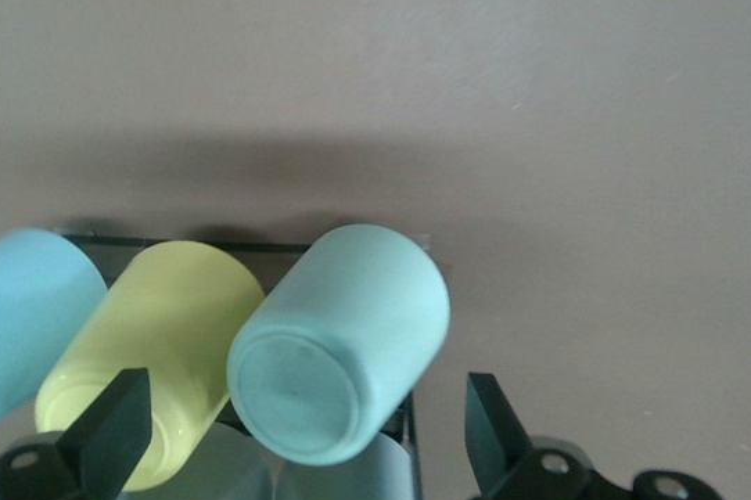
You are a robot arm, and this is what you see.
Q: From the image, estimate how long the light blue cup located at column 337, row 345 really is. (Unit: cm)
A: 10
Q: 3 centimeters of clearance, enough for the light blue cup located at column 337, row 345?
A: no
Q: What distance is the light blue cup located at column 337, row 345 from the camera at (cm)?
A: 18
